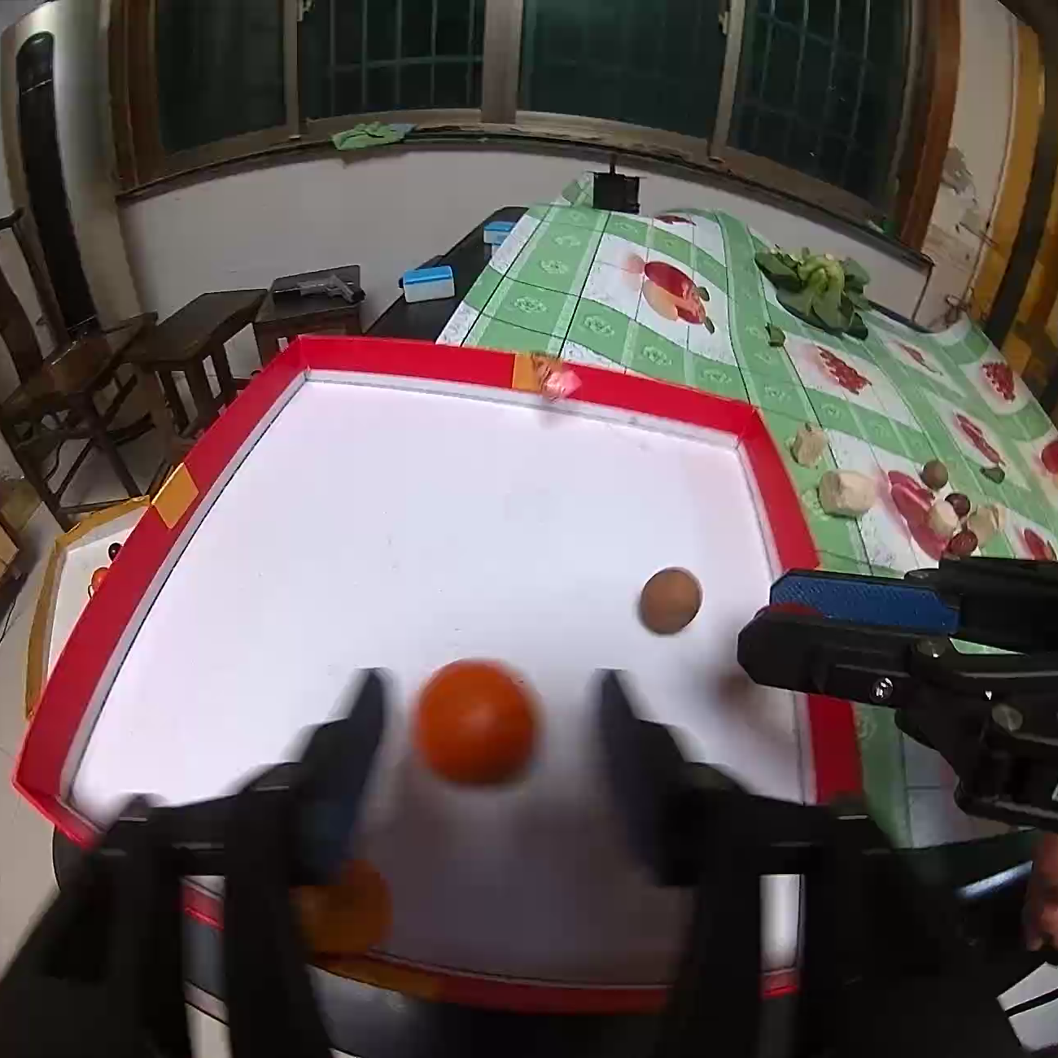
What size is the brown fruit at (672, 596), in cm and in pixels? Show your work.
True size ≈ 2.4 cm
Edges: (650, 630), (689, 572)
Size in the image = √((689 - 650)² + (630 - 572)²) = 70 px
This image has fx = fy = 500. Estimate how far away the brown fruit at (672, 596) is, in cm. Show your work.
Depth = focal length · true size / size in the image = 500 · 2.4 / 70 = 17.1 cm
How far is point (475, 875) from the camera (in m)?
0.117
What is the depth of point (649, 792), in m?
0.074
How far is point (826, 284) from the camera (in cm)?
42.7
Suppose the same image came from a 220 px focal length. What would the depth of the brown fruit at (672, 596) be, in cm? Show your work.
Depth = focal length · true size / size in the image = 220 · 2.4 / 70 = 7.5 cm
